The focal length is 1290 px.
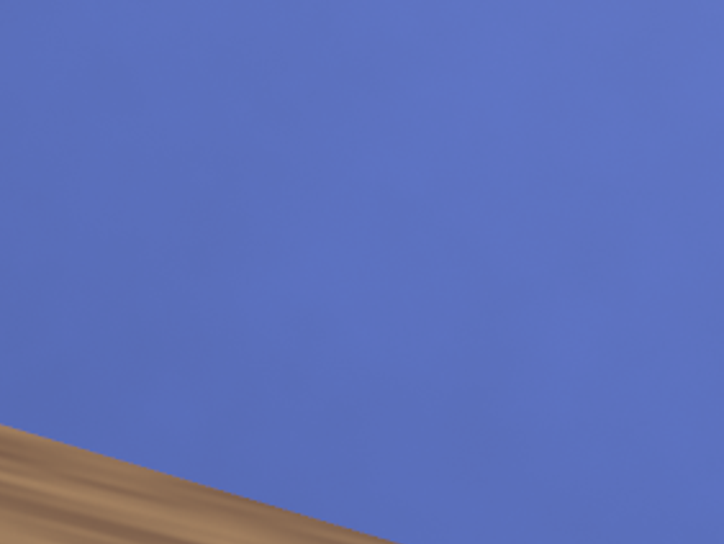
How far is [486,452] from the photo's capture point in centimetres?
31.4

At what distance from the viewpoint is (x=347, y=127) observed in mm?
301

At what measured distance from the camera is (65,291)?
326mm

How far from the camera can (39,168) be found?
1.046 feet
